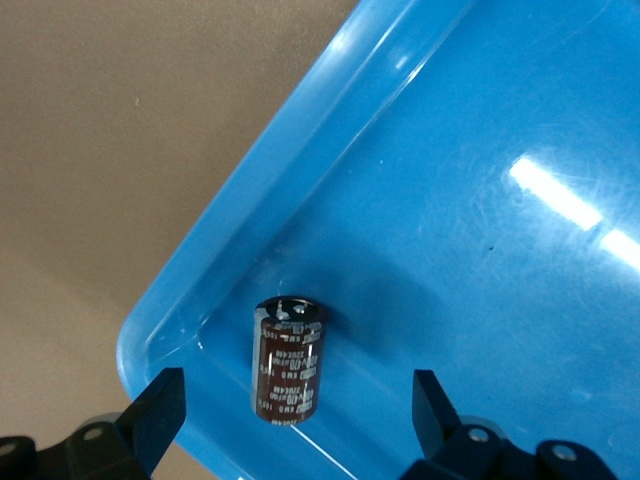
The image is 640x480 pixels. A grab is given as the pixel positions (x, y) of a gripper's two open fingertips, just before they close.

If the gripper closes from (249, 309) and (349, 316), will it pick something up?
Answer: Yes

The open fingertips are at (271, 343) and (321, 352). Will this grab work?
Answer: No

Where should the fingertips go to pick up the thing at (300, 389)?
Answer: [[241, 338], [352, 357]]

